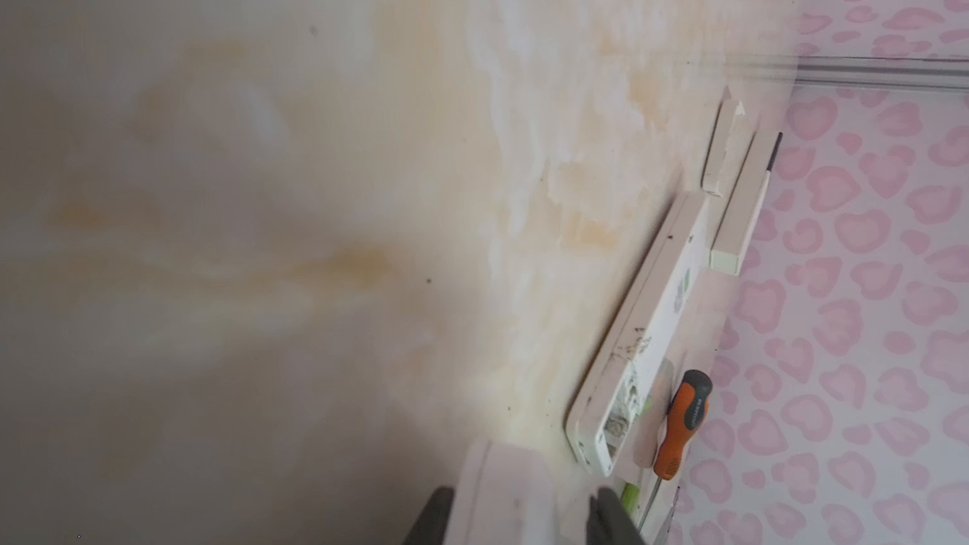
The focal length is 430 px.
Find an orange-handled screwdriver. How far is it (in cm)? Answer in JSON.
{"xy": [685, 413], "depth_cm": 39.5}
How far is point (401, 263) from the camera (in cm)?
7.9
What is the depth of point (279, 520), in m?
0.070
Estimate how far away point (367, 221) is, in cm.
7.1
